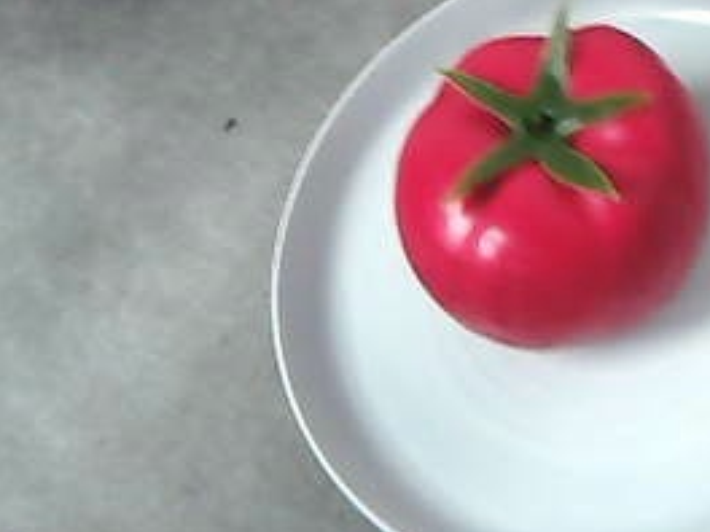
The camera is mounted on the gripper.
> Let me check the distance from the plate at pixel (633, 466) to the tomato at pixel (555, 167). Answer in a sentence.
Measured in 3D, the distance from the plate at pixel (633, 466) to the tomato at pixel (555, 167) is 8 cm.
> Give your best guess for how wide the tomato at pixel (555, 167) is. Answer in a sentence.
A grasp on the tomato at pixel (555, 167) requires a jaw opening of about 8 cm.
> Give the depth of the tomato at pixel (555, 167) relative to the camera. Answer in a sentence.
Looking through the camera, the tomato at pixel (555, 167) is about 28 cm away.
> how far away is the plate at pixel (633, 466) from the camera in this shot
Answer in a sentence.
From where the picture was taken, the plate at pixel (633, 466) is about 31 cm away.
